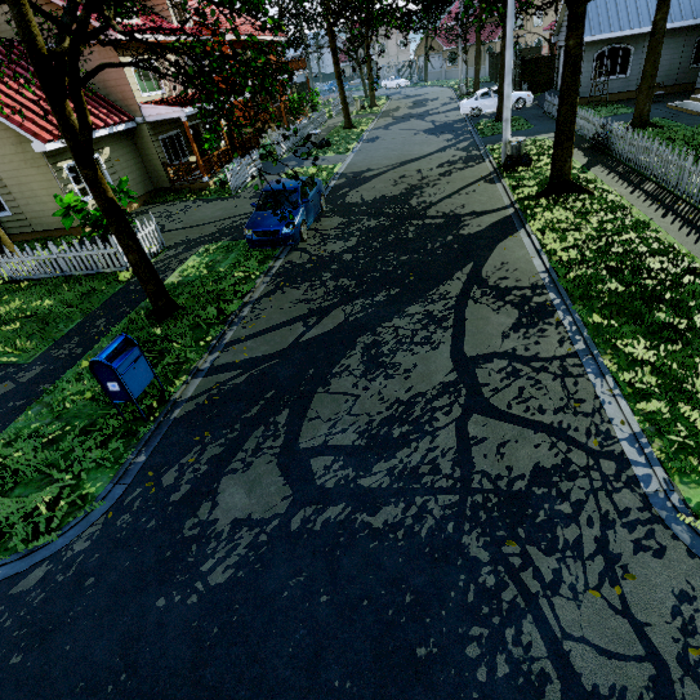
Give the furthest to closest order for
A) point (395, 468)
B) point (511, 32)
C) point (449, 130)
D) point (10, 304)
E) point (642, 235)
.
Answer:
point (449, 130), point (511, 32), point (10, 304), point (642, 235), point (395, 468)

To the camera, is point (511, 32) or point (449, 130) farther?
point (449, 130)

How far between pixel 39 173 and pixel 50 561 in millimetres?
15272

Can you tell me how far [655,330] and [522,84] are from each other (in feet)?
98.7

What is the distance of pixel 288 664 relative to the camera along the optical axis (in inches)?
156

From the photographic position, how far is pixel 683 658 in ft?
11.2

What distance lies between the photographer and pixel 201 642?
14.0ft

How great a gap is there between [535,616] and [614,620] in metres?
0.67

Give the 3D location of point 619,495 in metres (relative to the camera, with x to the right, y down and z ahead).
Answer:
(3.05, 1.63, 4.57)

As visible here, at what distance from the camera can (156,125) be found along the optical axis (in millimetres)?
18995

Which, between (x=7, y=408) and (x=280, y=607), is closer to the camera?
(x=280, y=607)

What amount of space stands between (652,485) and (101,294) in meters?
12.8

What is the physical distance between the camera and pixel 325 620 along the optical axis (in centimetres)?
418

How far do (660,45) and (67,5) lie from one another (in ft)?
63.6

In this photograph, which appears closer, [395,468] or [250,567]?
[250,567]

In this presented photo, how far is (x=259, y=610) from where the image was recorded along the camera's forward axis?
173 inches

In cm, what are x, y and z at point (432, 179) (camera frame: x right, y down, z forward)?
(332, -683, 1599)

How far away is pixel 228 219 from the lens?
50.8 feet

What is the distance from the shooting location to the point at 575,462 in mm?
5006

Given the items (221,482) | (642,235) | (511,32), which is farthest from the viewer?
(511,32)

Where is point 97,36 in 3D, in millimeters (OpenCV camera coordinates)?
(-4324, -5406, 7096)

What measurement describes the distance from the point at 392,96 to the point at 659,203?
1773 inches

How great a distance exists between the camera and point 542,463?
5081 millimetres
